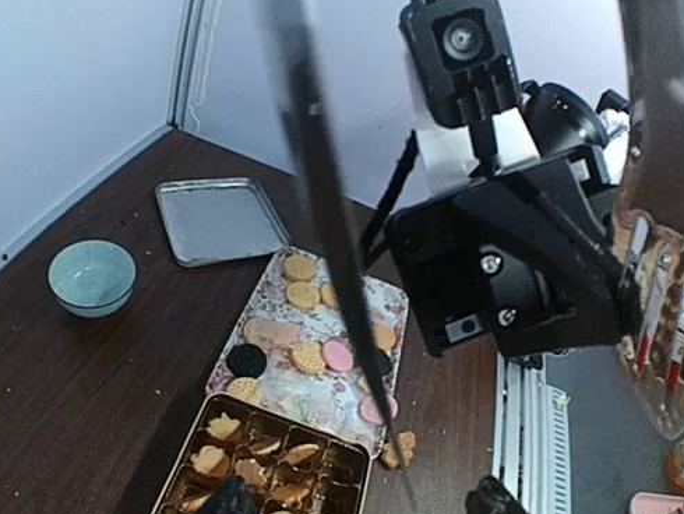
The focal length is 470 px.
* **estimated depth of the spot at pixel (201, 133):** 0.968 metres
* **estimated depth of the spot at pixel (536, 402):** 0.638 metres
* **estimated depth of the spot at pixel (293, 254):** 0.705 metres
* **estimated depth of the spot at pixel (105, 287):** 0.553 metres
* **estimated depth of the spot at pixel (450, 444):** 0.550 metres
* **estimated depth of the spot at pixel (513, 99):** 0.160 metres
